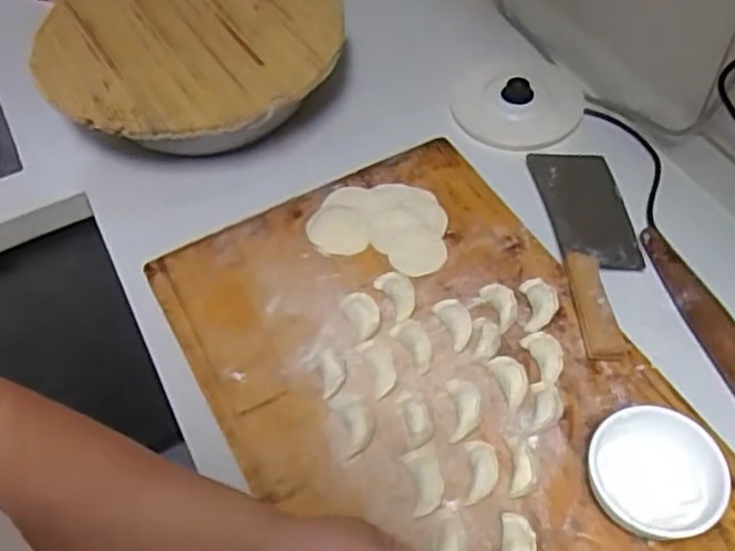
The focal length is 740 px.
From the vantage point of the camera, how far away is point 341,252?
0.73m

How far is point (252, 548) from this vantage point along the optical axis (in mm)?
393

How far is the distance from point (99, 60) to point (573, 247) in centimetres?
54.5

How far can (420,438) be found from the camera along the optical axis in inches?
23.53

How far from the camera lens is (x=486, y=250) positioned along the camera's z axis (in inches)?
28.52

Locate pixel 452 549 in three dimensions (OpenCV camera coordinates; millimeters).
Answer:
(62, 201, 540)

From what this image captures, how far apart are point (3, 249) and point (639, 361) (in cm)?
69.6

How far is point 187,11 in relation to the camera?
844 millimetres

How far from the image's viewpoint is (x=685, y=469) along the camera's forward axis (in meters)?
0.55

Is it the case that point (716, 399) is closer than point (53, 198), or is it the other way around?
point (716, 399)

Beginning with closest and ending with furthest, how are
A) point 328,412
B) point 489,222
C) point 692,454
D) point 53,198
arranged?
1. point 692,454
2. point 328,412
3. point 489,222
4. point 53,198

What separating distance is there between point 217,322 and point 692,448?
1.374 ft

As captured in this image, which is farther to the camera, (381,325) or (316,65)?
(316,65)

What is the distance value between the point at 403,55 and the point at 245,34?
0.35m

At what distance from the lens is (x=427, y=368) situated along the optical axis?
2.115 feet

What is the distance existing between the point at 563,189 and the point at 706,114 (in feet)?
0.52

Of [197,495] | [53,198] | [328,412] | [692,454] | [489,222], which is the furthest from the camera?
[53,198]

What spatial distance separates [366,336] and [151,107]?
1.072 ft

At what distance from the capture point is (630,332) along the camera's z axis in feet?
2.27

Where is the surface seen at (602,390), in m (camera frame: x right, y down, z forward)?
(0.202, 0.098, 0.632)

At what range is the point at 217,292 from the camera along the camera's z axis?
0.71 meters

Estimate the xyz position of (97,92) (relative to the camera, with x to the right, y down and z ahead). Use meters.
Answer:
(-0.280, -0.191, 0.766)

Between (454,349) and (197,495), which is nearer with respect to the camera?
(197,495)
